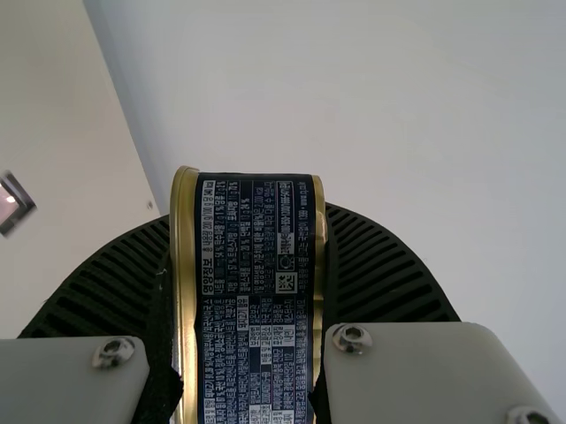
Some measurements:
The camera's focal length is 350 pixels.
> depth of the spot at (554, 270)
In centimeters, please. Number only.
64.5
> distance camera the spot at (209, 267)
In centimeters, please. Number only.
10.4
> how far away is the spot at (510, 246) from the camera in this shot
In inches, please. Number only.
24.9
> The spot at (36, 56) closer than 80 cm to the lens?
Yes.
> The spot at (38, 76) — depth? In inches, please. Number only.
15.9
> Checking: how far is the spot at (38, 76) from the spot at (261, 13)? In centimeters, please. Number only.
28.4
